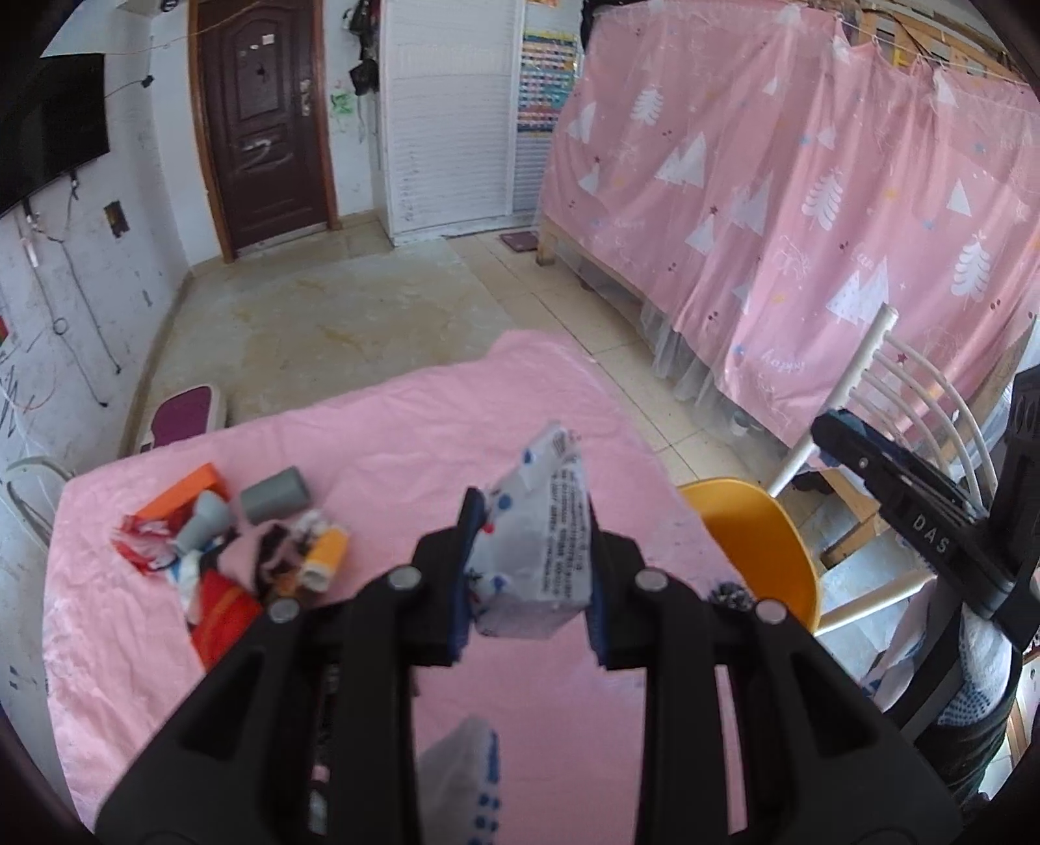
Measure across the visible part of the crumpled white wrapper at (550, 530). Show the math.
Physical size ≈ 2.7 cm
Endpoints: (479, 532), (590, 529)
Size in pixels = √((590 - 479)² + (532 - 529)²) = 111 px
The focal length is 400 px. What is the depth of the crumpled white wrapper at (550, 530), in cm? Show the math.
Distance = focal length · physical size / size in pixels = 400 · 2.7 / 111 = 9.7 cm
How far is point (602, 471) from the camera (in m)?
0.272
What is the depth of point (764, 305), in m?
1.045
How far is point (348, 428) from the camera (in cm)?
29.0
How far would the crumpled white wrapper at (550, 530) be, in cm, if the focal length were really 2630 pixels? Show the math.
Distance = focal length · physical size / size in pixels = 2630 · 2.7 / 111 = 64.0 cm
